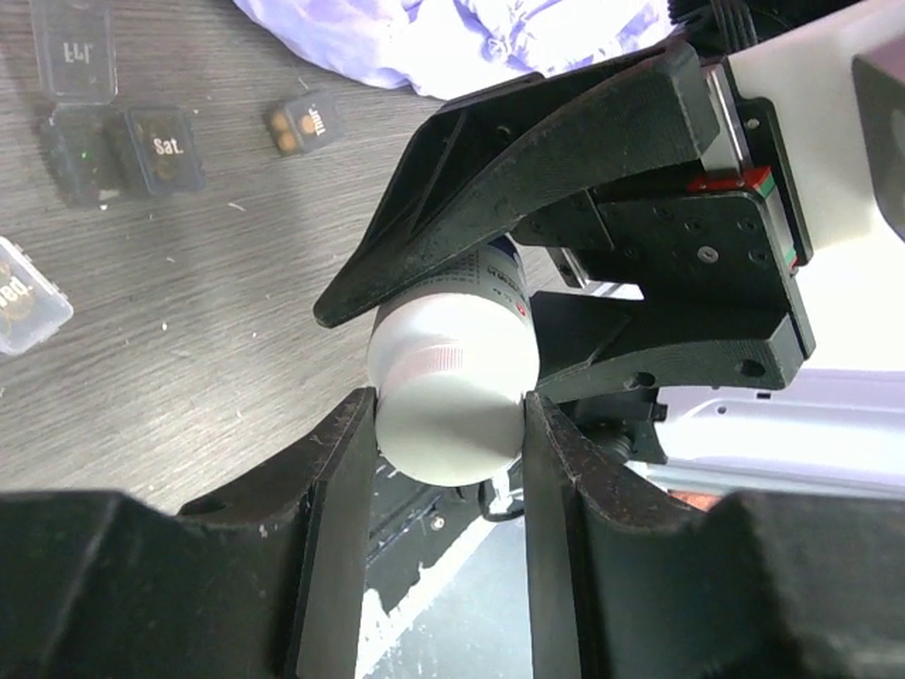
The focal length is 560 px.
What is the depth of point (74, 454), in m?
0.24
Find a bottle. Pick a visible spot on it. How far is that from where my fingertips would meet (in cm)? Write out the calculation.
Where the fingertips would meet: pixel (444, 405), depth ≈ 14.9 cm
Bottle: pixel (454, 361), depth ≈ 13.5 cm
Ahead = object depth − fingertip depth = 13.5 − 14.9 = -1.4 cm
Right of the fingertips ≈ 0.3 cm
Down from the fingertips ≈ -1.2 cm
Total distance = √(ahead² + right² + down²) = √((-1.4)² + 0.3² + (-1.2)²) = 1.9 cm
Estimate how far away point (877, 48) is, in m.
0.11
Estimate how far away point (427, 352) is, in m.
0.14
